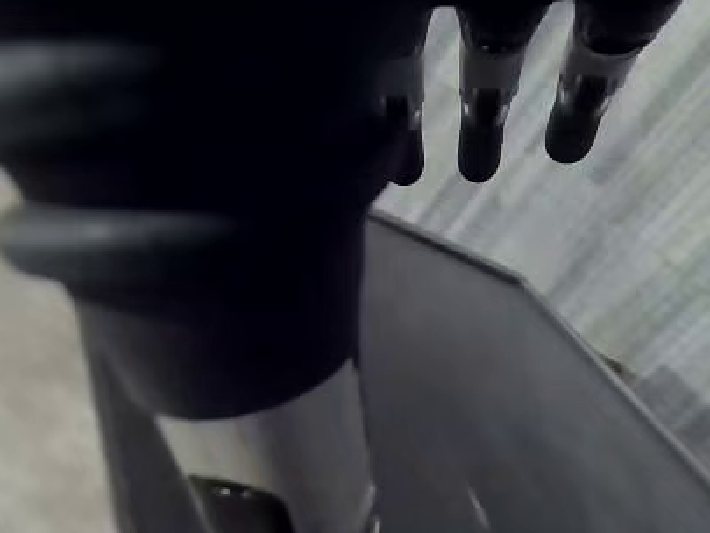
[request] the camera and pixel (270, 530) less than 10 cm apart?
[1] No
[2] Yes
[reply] 2
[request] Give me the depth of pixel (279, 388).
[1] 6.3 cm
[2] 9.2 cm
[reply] 1
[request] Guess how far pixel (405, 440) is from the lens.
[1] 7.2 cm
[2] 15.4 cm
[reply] 2
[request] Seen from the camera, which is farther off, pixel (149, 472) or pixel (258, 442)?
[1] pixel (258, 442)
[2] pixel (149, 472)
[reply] 2
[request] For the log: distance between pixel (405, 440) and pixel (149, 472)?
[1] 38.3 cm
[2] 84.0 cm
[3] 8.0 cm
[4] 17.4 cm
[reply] 3
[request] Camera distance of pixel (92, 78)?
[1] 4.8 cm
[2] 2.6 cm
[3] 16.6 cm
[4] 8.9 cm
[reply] 1
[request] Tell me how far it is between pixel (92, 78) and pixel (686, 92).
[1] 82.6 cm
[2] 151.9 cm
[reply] 1
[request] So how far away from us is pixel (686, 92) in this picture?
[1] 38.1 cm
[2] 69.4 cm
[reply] 2
